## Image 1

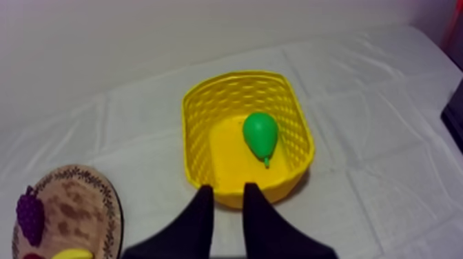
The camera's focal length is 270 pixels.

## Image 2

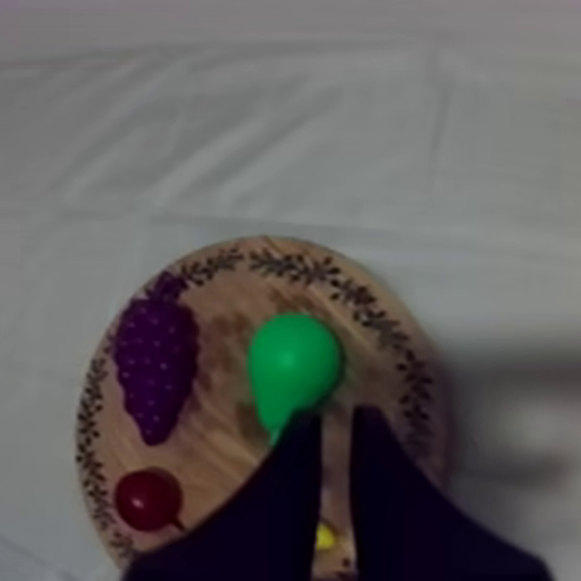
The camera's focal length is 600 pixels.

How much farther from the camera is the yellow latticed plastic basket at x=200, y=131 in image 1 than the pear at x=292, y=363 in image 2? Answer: 73 mm
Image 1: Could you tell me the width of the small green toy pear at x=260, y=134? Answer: roughly 59 mm
